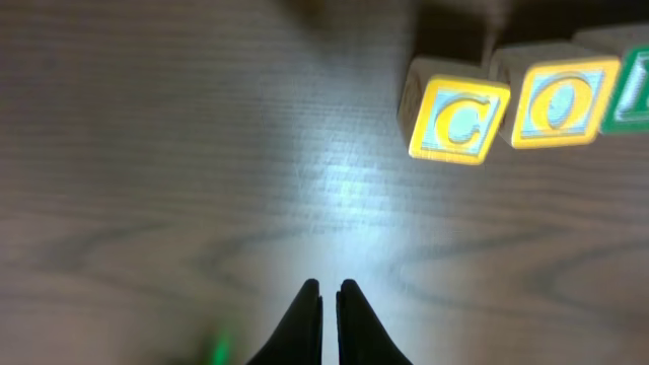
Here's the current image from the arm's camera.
**Please work out how wide the yellow cube at [451, 111] is. Measure in cm.**
About 3.7 cm.

**What distance separates the yellow cube at [451, 111] from the camera (cm)?**
11.5 cm.

